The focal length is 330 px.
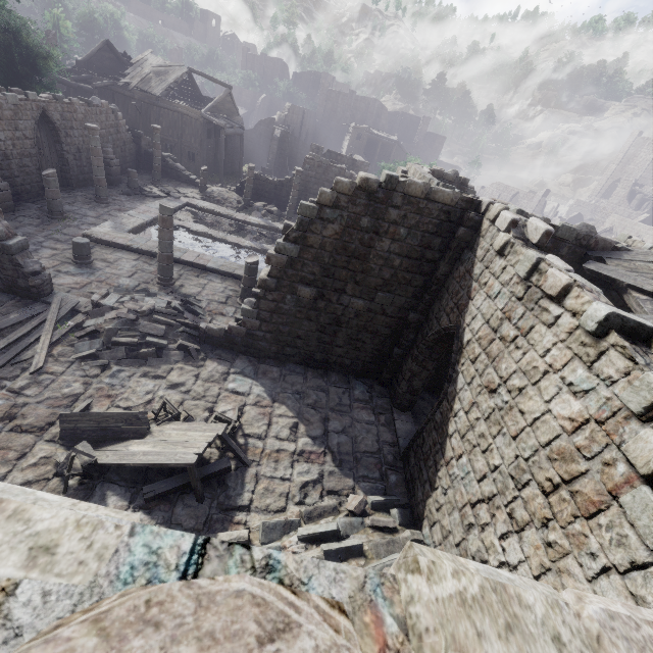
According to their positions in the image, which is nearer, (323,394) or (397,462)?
(397,462)

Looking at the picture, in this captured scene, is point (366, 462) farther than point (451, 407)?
Yes

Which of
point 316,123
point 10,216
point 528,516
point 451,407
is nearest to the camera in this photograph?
point 528,516

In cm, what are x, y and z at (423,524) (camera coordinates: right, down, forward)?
(227, 463, 762)

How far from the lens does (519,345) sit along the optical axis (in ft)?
19.4

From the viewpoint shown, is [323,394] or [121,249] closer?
[323,394]

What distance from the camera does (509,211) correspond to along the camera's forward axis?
7.46 meters

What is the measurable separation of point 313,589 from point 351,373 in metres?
11.5

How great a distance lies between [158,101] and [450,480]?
131 ft

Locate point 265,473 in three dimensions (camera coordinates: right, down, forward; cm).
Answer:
(-154, 373, 826)

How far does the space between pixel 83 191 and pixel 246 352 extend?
1720cm

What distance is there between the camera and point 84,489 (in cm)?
688

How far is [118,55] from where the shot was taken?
115ft

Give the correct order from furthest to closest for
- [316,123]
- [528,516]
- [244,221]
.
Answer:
[316,123] → [244,221] → [528,516]

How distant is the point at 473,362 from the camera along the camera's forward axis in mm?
7137

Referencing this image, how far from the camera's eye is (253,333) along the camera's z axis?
446 inches

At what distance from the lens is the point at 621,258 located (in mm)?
9016

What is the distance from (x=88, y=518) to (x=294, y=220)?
90.4 feet

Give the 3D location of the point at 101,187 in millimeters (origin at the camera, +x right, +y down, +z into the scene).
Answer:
(-12812, -7931, 18594)

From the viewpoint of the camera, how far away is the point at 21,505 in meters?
0.76

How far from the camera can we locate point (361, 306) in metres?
10.5

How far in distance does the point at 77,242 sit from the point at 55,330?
4.79 m

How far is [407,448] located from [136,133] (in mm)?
29580
